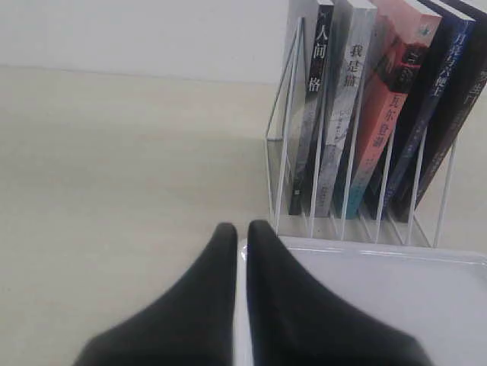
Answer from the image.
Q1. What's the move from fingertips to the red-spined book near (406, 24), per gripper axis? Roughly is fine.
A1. 0.12 meters to the right; 0.07 meters up; 0.21 meters forward

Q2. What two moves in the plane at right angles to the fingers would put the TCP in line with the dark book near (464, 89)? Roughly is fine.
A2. 0.19 meters to the right; 0.02 meters up

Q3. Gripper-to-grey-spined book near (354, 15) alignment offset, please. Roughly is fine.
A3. 0.08 meters to the right; 0.08 meters up

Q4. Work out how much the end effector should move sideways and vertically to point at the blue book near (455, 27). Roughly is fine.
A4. 0.16 meters to the right; 0.07 meters up

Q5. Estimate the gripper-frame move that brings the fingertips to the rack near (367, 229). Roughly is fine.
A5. 0.13 meters to the right; 0.12 meters down; 0.24 meters forward

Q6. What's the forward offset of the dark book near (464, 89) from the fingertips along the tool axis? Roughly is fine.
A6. 0.23 meters

